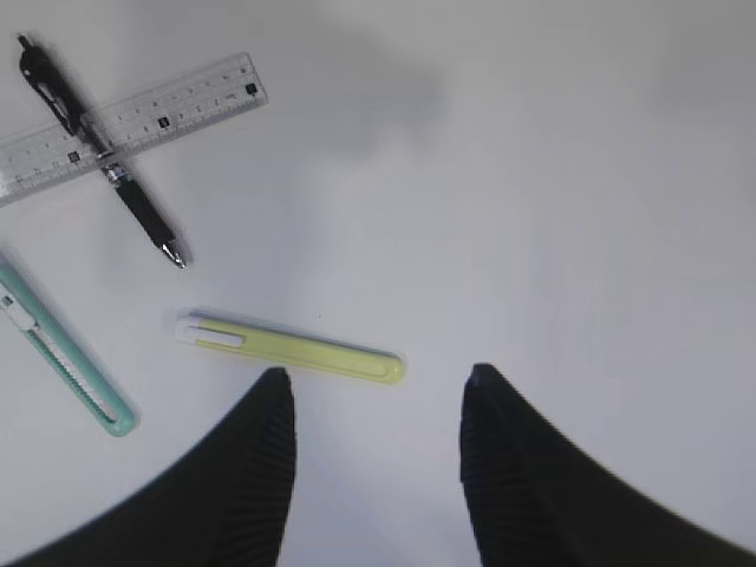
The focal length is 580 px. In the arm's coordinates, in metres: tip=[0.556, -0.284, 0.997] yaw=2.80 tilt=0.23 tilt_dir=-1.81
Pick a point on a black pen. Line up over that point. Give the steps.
Black pen: at (45, 79)
Where the gripper would land: (376, 232)
Offset right in the picture ≈ -0.173 m
Offset up in the picture ≈ 0.082 m
Picture right, in the arm's axes = (cos(yaw), sin(yaw)) = (cos(2.80), sin(2.80)) = (-0.942, 0.335)
Picture up, in the arm's axes = (-sin(yaw), cos(yaw)) = (-0.335, -0.942)
Move = offset right × picture right + offset up × picture up = -0.173 × (-0.942, 0.335) + 0.082 × (-0.335, -0.942) = (0.135, -0.135) m
New position = tip + move = (0.556, -0.284) + (0.135, -0.135) = (0.691, -0.419) m
Length of the move = √(0.135² + (-0.135)²) = 0.191 m
Lined up already (within 0.02 m)? 0.191 ≥ 0.02, so no
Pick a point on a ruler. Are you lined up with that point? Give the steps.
Ruler: at (43, 158)
Where the gripper would land: (376, 232)
Offset right in the picture ≈ -0.175 m
Offset up in the picture ≈ 0.041 m
Picture right, in the arm's axes = (cos(yaw), sin(yaw)) = (cos(2.80), sin(2.80)) = (-0.942, 0.335)
Picture up, in the arm's axes = (-sin(yaw), cos(yaw)) = (-0.335, -0.942)
Move = offset right × picture right + offset up × picture up = -0.175 × (-0.942, 0.335) + 0.041 × (-0.335, -0.942) = (0.151, -0.097) m
New position = tip + move = (0.556, -0.284) + (0.151, -0.097) = (0.707, -0.381) m
Length of the move = √(0.151² + (-0.097)²) = 0.179 m
Lined up (within 0.02 m)? 0.179 ≥ 0.02, so no
